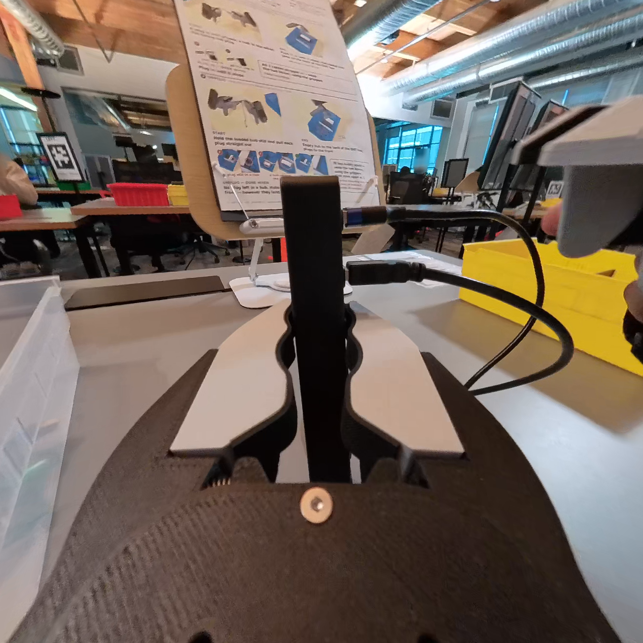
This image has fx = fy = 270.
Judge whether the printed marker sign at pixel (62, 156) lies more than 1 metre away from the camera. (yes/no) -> yes
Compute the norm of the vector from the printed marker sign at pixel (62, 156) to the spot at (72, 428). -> 266.8 centimetres
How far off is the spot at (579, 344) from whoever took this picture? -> 36.3 centimetres
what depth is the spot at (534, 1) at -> 402.7 centimetres
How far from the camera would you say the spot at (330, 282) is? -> 10.6 centimetres
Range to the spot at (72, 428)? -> 23.3 centimetres
